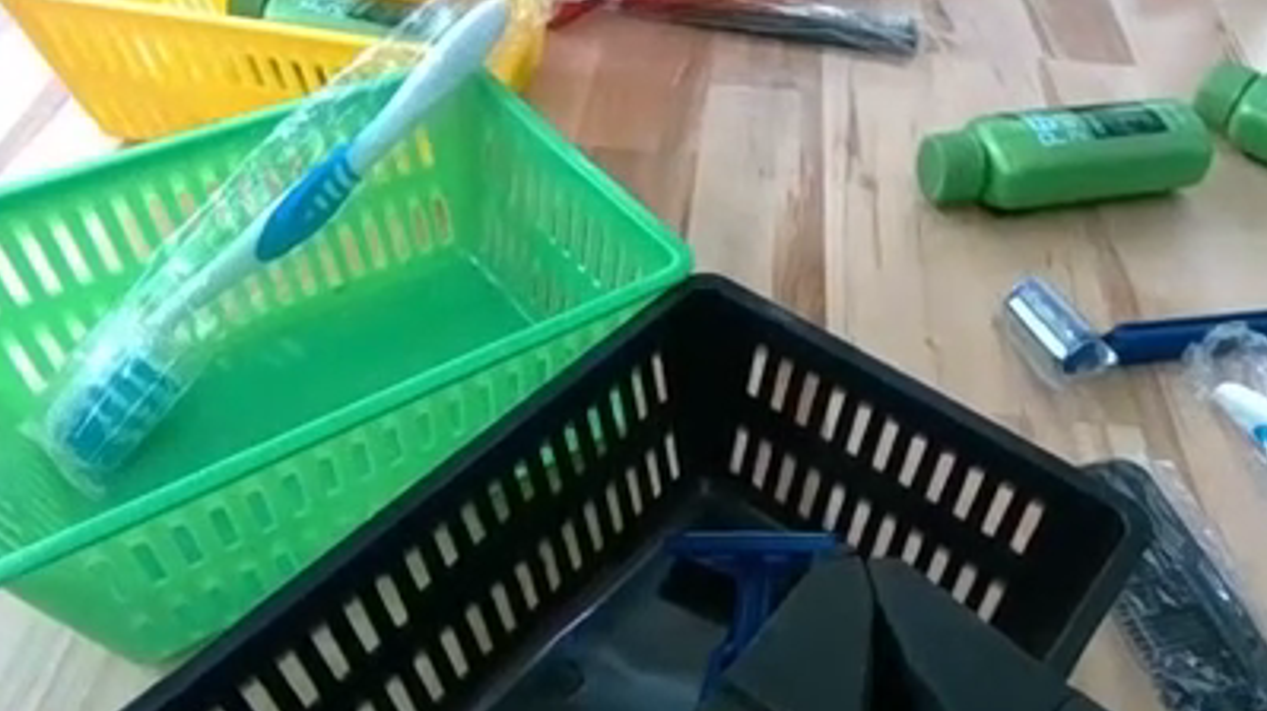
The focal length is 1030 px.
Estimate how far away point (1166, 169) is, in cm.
35.4
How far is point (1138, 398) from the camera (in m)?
0.299
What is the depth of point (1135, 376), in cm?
30.6
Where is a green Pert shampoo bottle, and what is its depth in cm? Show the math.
Pixel: (1036, 160)
Endpoints: (918, 174), (1211, 137)
Size in the image = √((1211 - 918)² + (174 - 137)²) = 295 px
Physical size ≈ 10.3 cm
Distance from the camera = focal length × physical size / size in the image = 1030 × 10.3 / 295 = 36.0 cm
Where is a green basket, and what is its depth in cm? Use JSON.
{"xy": [487, 258], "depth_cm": 31.0}
